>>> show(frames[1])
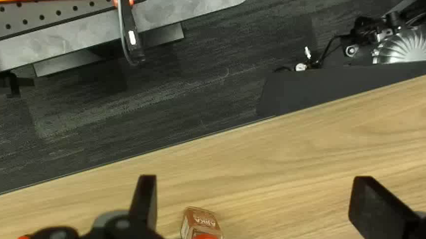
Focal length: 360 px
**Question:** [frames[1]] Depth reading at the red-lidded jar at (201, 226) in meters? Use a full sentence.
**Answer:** The red-lidded jar at (201, 226) is at a depth of 0.44 metres.

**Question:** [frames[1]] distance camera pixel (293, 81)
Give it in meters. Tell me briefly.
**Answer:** Measured from the camera, pixel (293, 81) is 1.24 metres away.

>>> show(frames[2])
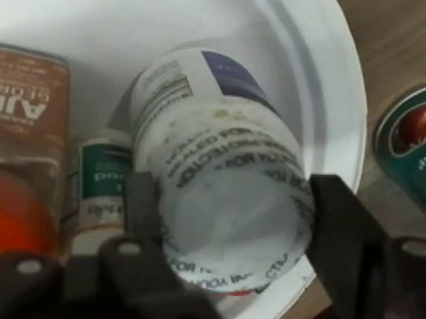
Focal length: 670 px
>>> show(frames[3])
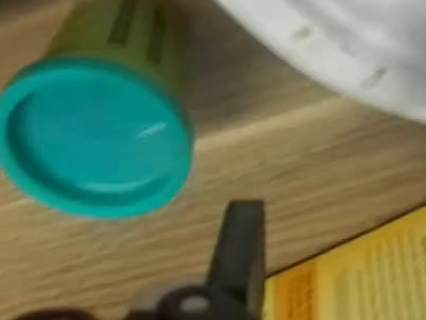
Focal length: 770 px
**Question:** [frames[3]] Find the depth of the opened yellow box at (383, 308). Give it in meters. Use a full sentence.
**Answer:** Measured from the camera, the opened yellow box at (383, 308) is 0.26 metres away.

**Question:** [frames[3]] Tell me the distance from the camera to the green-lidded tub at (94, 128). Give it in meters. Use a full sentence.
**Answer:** The z-distance from the camera to the green-lidded tub at (94, 128) is 0.20 metres.

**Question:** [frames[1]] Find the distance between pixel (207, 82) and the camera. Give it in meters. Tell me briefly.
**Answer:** The camera depth at pixel (207, 82) is 1.55 metres.

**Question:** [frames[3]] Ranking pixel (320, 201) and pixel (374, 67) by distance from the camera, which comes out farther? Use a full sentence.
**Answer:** Of pixel (320, 201) and pixel (374, 67), the more remote from the camera is pixel (320, 201).

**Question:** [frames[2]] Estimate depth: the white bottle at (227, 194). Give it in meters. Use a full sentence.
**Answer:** The picture puts the white bottle at (227, 194) at a depth of 0.16 metres.

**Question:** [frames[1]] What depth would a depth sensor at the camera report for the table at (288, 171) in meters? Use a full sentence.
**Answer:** The table at (288, 171) appears at a camera distance of 0.53 metres.

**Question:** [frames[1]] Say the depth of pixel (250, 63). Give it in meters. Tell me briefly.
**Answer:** In camera coordinates, pixel (250, 63) has a depth of 1.57 metres.

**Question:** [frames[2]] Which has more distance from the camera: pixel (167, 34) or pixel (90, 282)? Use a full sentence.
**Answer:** Comparing pixel (167, 34) and pixel (90, 282), the more distant object is pixel (167, 34).

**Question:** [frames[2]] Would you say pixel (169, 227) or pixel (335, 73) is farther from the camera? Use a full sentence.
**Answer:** From the camera's viewpoint, the farther of pixel (169, 227) and pixel (335, 73) is pixel (335, 73).

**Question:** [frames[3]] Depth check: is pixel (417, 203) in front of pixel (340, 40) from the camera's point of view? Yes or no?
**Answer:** no

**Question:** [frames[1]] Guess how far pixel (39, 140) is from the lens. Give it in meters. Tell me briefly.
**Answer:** The camera sees pixel (39, 140) at a depth of 1.47 metres.

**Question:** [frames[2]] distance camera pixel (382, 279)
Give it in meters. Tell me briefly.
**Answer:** Measured from the camera, pixel (382, 279) is 0.13 metres away.

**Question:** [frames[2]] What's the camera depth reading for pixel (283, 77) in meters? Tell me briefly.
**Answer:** The distance between the lens and pixel (283, 77) is 0.24 metres.

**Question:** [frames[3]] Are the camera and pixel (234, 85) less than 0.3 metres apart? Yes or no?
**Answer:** yes

